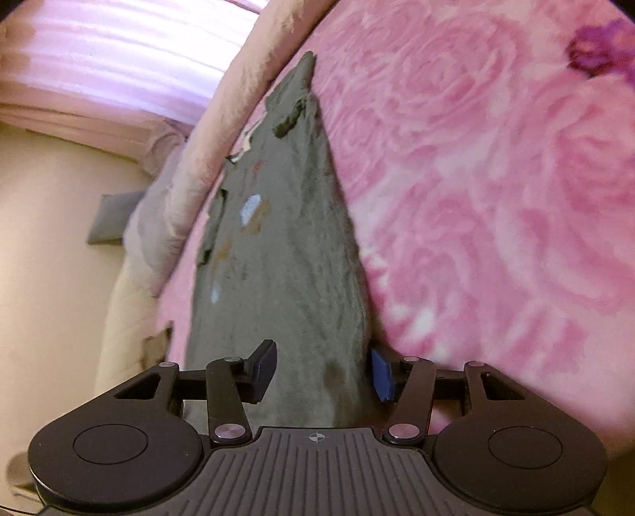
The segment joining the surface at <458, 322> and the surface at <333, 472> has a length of 9.0 centimetres.
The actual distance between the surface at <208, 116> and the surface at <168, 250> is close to 55.8 centimetres.
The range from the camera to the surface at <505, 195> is 10.5 centimetres.
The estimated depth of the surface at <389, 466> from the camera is 4.7 centimetres.
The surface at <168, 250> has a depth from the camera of 106.0 centimetres.
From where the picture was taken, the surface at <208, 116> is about 73.0 centimetres away.
